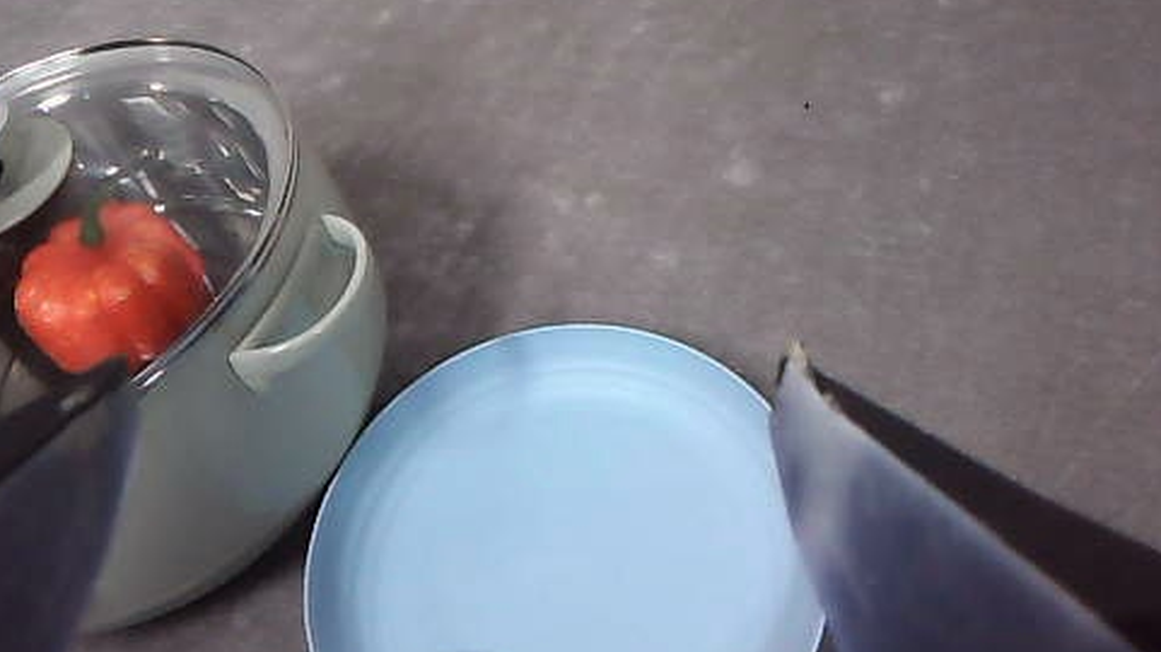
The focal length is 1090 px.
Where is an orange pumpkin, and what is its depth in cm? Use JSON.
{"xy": [117, 286], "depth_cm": 46.6}
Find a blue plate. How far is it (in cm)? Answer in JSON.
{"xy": [558, 515], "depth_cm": 43.9}
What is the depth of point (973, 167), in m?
0.51
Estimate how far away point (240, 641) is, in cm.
44.5
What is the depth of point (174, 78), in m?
0.51
